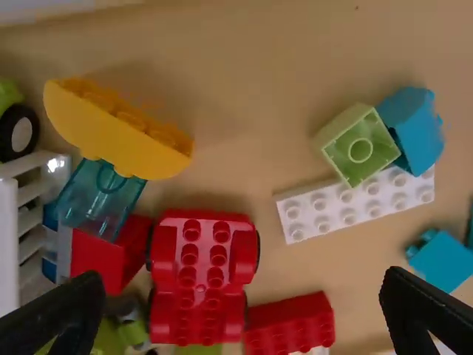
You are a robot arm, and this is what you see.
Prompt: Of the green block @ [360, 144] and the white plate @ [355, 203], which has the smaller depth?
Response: It's the green block.

